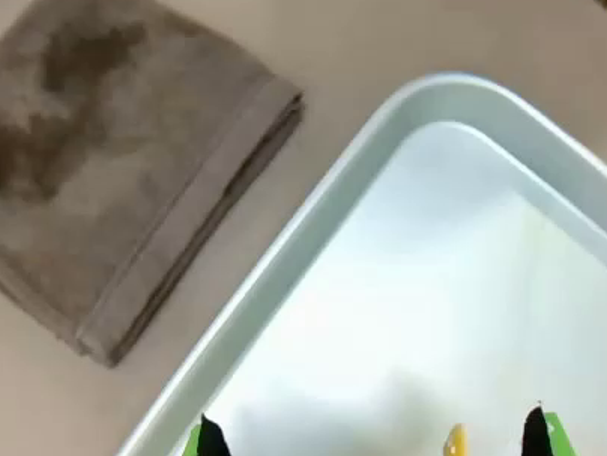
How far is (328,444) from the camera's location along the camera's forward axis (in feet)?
0.765

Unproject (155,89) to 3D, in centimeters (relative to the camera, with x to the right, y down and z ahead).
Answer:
(-7.3, -6.8, 26.0)

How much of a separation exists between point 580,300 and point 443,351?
3.13 inches

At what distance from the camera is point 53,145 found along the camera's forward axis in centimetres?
25.2

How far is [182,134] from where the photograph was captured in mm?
253

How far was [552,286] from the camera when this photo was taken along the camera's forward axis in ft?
0.837

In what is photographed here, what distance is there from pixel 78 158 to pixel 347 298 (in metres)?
0.145

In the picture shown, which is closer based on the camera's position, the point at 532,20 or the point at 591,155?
the point at 591,155

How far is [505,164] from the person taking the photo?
0.879ft

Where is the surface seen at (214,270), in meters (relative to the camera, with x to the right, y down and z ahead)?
(-0.042, 0.019, 0.252)

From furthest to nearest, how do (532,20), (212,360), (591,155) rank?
(532,20)
(591,155)
(212,360)

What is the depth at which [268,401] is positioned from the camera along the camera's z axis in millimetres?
236

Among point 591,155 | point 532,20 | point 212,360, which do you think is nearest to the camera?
point 212,360

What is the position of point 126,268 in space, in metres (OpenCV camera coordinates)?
(-0.080, 0.017, 0.238)

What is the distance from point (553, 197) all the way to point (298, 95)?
0.141m

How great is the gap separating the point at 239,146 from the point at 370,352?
112 mm

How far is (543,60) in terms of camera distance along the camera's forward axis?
28.8cm

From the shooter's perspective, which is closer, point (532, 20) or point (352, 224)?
point (352, 224)

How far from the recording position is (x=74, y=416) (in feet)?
0.765

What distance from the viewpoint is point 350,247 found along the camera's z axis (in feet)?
0.833

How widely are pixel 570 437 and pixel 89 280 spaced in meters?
0.244

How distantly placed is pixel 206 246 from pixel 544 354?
172 millimetres

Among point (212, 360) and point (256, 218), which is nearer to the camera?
point (212, 360)
